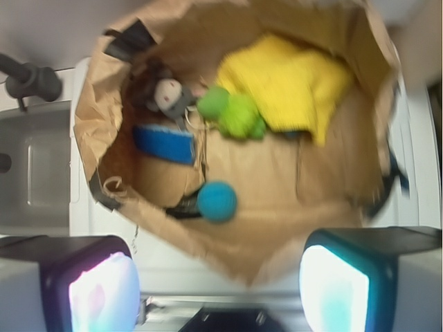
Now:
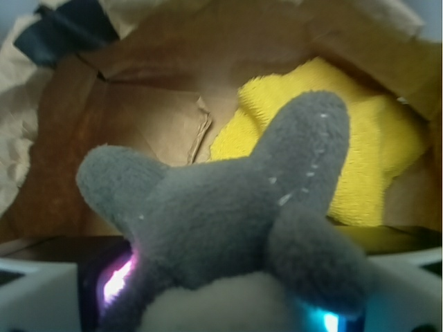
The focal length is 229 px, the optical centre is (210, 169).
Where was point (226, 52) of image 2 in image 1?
[211, 45]
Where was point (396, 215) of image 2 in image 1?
[346, 124]
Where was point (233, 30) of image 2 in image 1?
[213, 29]
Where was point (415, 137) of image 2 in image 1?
[342, 69]
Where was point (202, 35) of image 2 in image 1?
[194, 36]
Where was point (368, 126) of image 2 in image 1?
[308, 69]
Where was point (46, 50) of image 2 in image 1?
[124, 54]
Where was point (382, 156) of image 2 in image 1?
[323, 86]
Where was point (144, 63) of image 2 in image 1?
[158, 63]
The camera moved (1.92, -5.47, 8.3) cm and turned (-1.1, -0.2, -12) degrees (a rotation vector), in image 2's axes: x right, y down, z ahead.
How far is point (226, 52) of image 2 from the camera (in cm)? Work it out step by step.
Same point in image 1: (211, 45)
Lens distortion: small
With the camera's turn undone = (211, 45) rotated by (1.1, 0.2, 12) degrees = (238, 42)
Parallax in x = 238 - 226 = 12 px
Pixels from centre = 238 - 210 = 28 px
Depth = (focal length * move right - pixels from centre * move ahead) / parallax = (229 * 1.92 - 28 * 8.3) / 12 = (439.68 - 232.4) / 12 = 207.28 / 12 = 17.3 cm
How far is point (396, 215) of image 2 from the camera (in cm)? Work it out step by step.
Same point in image 1: (346, 124)
Lens distortion: too large to triangulate
Estimated depth ≈ 15.7 cm
